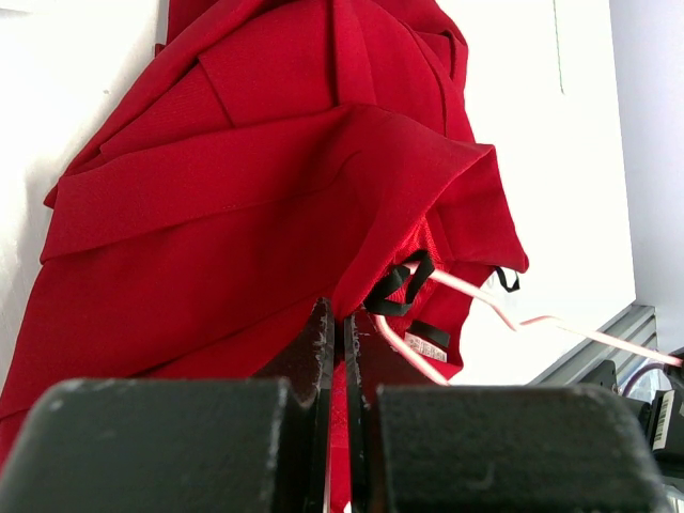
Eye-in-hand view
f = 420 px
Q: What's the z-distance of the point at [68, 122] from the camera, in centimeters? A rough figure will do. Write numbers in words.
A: seventeen centimetres
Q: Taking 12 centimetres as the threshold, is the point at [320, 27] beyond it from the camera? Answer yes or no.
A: yes
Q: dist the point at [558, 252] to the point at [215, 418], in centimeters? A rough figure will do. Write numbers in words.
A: fifty centimetres
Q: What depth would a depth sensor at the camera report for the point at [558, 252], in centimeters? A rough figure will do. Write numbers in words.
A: forty-seven centimetres
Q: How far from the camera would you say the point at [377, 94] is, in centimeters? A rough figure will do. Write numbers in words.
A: twenty-four centimetres
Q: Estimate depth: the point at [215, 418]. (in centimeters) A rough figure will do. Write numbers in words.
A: three centimetres
